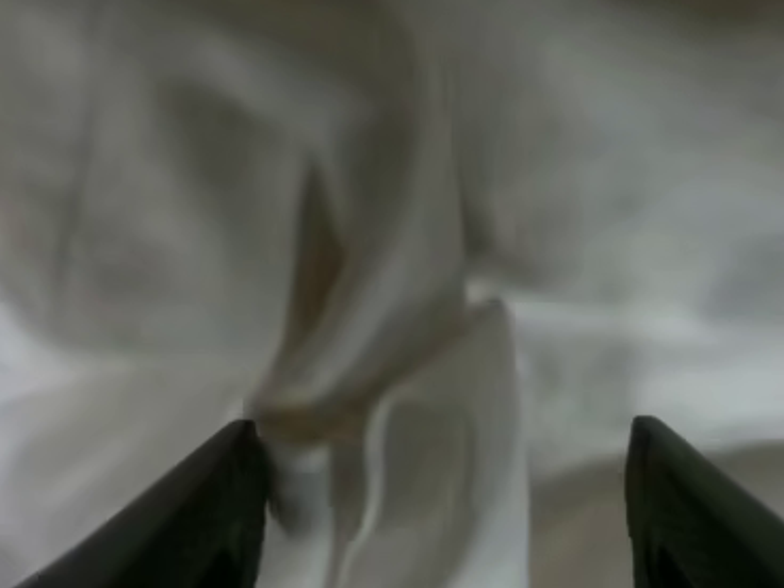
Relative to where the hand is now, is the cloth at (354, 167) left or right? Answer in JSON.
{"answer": "left"}
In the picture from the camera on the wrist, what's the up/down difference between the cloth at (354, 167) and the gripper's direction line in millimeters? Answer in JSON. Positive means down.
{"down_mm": -34}
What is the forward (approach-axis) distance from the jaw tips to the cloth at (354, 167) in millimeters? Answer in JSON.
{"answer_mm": 21}
